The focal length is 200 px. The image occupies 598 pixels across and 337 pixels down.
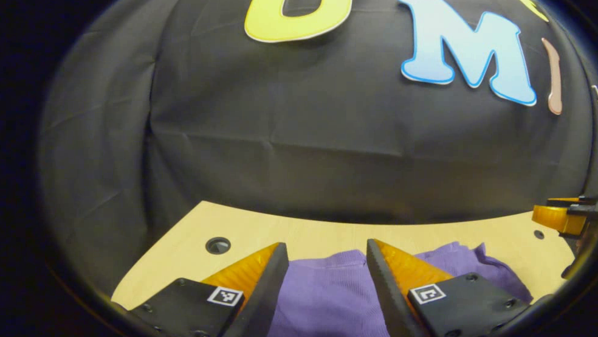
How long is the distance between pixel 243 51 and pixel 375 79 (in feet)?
1.289

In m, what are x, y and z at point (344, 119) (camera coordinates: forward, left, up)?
(0.425, -0.104, 0.128)

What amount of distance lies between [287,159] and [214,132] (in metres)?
0.272

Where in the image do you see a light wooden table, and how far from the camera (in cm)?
[315,236], 40.0 cm

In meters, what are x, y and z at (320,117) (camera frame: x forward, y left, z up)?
(0.445, -0.050, 0.139)

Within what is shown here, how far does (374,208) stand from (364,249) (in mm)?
154

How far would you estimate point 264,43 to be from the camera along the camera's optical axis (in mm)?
434

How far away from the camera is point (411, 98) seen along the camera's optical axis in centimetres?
35.0

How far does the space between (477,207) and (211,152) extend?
2.839ft

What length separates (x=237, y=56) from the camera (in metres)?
0.471

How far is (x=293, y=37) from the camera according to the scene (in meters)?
0.405

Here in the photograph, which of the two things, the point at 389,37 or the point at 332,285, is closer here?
the point at 332,285

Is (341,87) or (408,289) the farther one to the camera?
(341,87)

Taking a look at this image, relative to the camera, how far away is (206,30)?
47.4cm

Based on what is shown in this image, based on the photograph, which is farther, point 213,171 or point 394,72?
point 213,171

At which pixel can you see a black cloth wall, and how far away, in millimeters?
(332, 136), 448 millimeters

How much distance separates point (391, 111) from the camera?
38.0 cm

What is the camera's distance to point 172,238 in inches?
14.11

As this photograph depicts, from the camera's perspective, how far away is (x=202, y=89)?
0.548 meters
